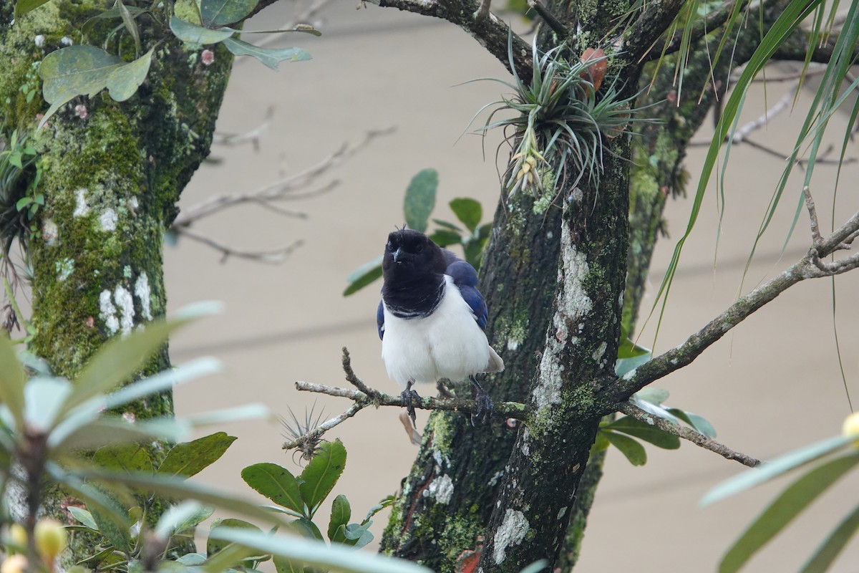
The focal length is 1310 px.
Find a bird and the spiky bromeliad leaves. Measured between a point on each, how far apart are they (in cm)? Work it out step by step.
Bird: pixel (431, 318), depth ≈ 137.7 cm
Spiky bromeliad leaves: pixel (559, 122), depth ≈ 107.2 cm
Offset across the image ≈ 19.8 cm
Depth offset = 137.7 - 107.2 = 30.5 cm
Straight-line distance = sqrt(offset across the image^2 + depth offset^2) = sqrt(19.8^2 + 30.5^2) = 36.4 cm
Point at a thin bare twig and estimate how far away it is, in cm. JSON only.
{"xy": [389, 400], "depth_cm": 112.6}
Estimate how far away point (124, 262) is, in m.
1.22
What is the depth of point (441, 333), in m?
1.34
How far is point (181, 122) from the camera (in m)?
1.30
